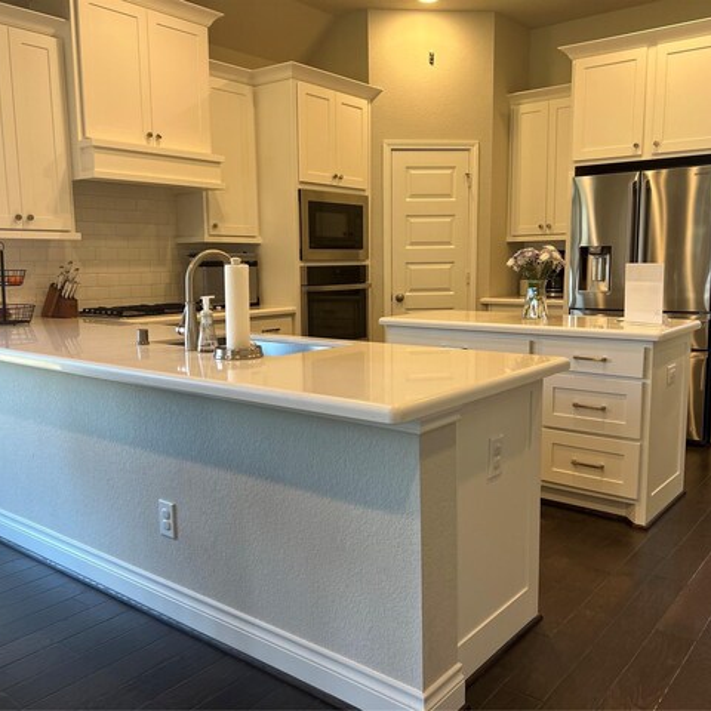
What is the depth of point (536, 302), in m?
3.445
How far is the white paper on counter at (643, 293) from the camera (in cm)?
319.1
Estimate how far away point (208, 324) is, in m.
2.279
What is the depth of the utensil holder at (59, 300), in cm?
383.0
